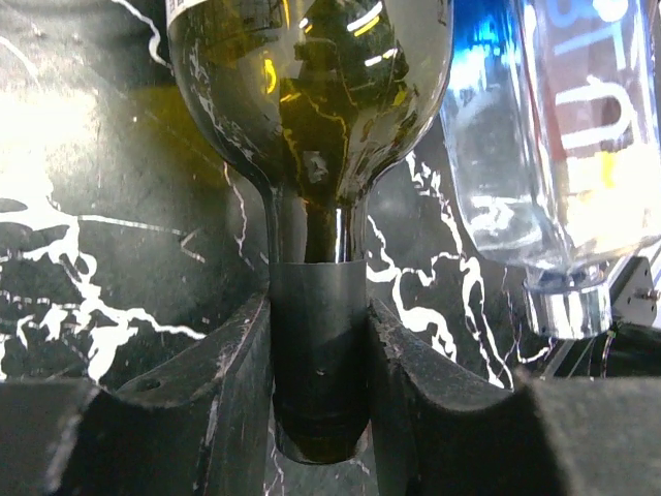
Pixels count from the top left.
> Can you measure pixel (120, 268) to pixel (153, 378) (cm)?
7.1 centimeters
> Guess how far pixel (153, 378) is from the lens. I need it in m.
0.080 meters
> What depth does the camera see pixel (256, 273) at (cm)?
16.9 centimeters
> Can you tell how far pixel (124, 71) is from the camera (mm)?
138 millimeters
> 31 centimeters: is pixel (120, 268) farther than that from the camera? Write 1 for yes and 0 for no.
0
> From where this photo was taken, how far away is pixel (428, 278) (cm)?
22.8 centimeters
